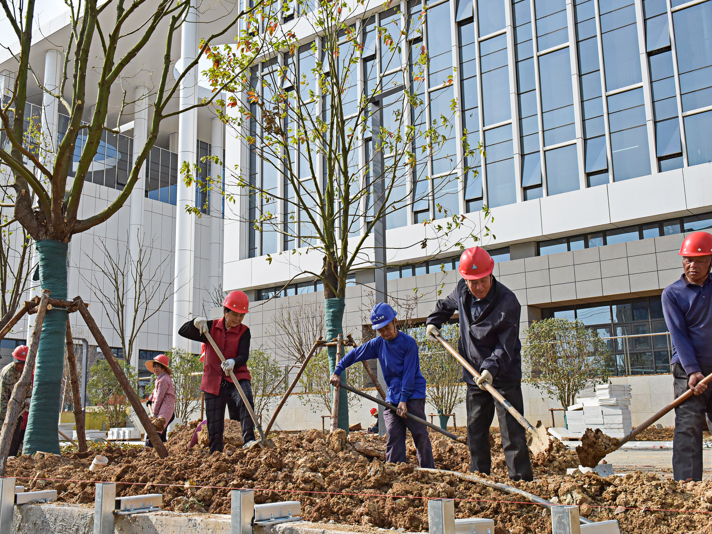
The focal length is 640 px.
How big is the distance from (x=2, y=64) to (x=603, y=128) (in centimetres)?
3317

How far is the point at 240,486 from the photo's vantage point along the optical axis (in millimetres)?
4562

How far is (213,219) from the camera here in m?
44.0

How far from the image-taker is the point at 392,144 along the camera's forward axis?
31.4 feet

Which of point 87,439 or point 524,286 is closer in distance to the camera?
point 87,439

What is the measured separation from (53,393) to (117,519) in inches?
133

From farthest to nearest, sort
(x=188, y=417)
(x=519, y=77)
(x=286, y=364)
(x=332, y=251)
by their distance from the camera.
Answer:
(x=286, y=364) → (x=519, y=77) → (x=188, y=417) → (x=332, y=251)

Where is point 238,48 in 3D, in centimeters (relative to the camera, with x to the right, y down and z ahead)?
(-156, -290, 850)

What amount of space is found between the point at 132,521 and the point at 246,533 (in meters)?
1.02

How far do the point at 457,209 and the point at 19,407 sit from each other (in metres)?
21.0

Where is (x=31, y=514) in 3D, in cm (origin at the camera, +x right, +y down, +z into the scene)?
(-227, 173, 450)

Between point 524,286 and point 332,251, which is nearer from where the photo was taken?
point 332,251

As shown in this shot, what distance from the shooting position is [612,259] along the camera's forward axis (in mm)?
21821

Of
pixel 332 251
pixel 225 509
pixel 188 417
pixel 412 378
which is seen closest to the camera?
pixel 225 509

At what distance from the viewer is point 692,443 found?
447 centimetres

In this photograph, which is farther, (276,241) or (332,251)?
(276,241)

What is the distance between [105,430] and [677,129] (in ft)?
67.3

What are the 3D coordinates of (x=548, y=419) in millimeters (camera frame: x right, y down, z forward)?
(5046, 3998, 16561)

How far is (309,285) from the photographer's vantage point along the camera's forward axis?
2991 centimetres

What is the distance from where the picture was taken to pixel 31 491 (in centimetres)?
475

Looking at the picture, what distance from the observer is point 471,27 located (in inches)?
1025

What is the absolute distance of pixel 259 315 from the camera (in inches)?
1227

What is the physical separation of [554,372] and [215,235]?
3099cm
